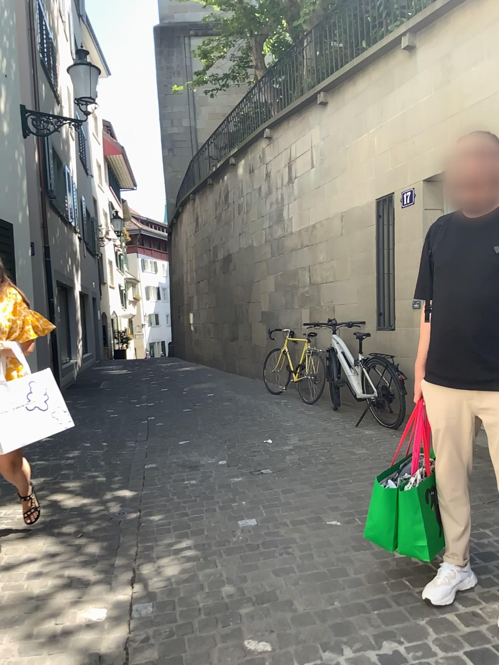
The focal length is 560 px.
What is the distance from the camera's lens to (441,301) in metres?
2.13

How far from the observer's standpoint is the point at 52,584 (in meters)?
2.69

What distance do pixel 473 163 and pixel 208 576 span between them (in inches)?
85.2

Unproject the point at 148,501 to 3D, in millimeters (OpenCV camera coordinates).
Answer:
(-708, 1182, 3869)

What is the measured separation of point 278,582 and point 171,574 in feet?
1.79

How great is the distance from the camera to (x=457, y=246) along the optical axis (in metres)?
2.12

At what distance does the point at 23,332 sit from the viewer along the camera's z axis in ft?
10.2

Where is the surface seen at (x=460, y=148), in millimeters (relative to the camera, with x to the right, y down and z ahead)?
(766, -667, 2045)

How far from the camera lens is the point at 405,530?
2.32 m

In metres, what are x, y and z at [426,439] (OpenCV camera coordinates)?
(0.76, 0.47, 2.41)

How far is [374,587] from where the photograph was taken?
8.11 ft

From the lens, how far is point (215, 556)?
2.93 meters

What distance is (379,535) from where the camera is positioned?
238 centimetres

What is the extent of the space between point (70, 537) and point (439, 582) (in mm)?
2101

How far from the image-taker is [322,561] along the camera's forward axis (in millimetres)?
2768

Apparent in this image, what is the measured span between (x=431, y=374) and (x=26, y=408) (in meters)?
2.06

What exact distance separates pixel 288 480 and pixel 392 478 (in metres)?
1.76
